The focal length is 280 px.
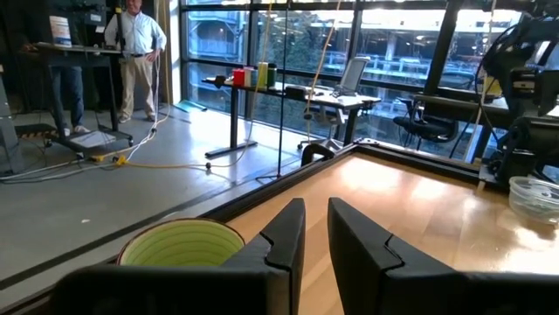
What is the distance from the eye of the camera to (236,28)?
3.467 metres

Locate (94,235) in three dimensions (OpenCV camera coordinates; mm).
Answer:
(-934, 377, 1398)

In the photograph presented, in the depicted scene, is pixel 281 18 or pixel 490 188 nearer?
pixel 490 188

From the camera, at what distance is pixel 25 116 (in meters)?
2.731

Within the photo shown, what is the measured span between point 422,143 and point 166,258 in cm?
275.3

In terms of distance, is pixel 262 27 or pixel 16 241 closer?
pixel 16 241

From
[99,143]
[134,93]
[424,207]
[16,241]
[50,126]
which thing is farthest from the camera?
[134,93]

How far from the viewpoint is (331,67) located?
10.184 ft

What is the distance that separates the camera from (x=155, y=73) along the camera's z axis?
3.395m

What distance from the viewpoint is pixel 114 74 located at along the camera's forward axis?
282.4cm

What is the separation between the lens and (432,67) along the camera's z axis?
958 millimetres

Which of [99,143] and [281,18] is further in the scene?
[281,18]

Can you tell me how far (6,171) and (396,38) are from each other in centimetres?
334.8

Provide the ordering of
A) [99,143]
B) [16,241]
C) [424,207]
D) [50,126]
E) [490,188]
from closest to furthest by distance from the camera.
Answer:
[424,207] < [490,188] < [16,241] < [99,143] < [50,126]

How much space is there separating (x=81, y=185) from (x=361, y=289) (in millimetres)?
2219

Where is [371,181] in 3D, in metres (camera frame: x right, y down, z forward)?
(0.197, 0.047, 0.620)

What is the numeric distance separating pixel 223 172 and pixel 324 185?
1.778m

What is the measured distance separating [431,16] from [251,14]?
1939mm

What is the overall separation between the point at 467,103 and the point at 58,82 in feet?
8.942

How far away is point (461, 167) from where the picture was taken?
0.707 metres

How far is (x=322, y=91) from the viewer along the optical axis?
7.137ft

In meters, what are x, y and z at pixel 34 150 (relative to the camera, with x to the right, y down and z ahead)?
(-2.004, -0.081, 2.265)

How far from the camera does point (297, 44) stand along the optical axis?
3174mm
